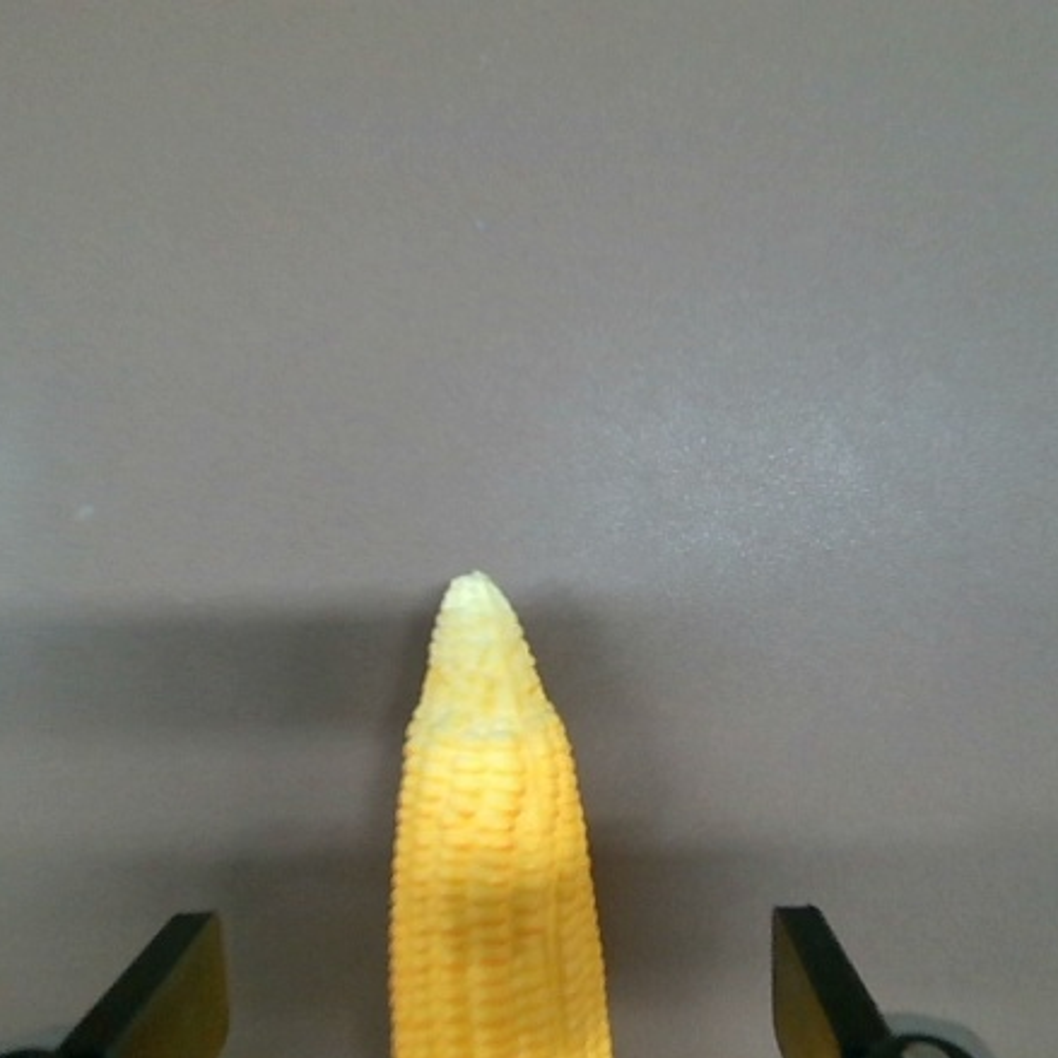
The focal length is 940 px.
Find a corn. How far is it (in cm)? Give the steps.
Pixel: (500, 1023)
Endpoints: (393, 873), (588, 862)
Span in pixels = sqrt((588 - 393)**2 + (873 - 862)**2) = 195 px
Physical span ~ 4.1 cm
Depth = focal length * physical span / span in pixels = 940 * 4.1 / 195 = 19.8 cm
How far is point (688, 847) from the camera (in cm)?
22.8
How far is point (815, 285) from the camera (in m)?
0.223
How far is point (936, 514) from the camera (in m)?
0.225
